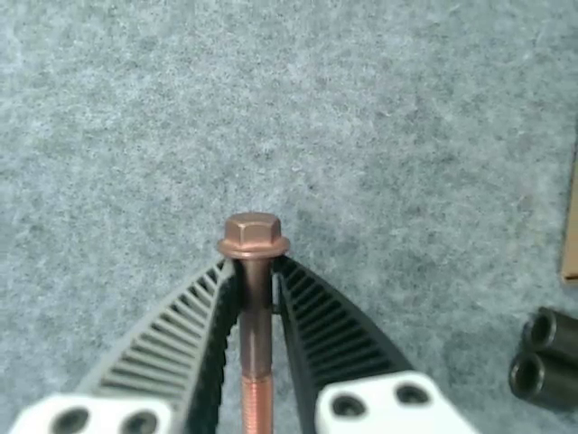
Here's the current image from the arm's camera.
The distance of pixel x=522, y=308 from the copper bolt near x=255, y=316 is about 0.104 metres.
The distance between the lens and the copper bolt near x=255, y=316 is 0.122 metres.
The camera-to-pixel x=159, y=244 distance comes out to 0.161 metres.
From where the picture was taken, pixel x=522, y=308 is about 0.155 metres away.
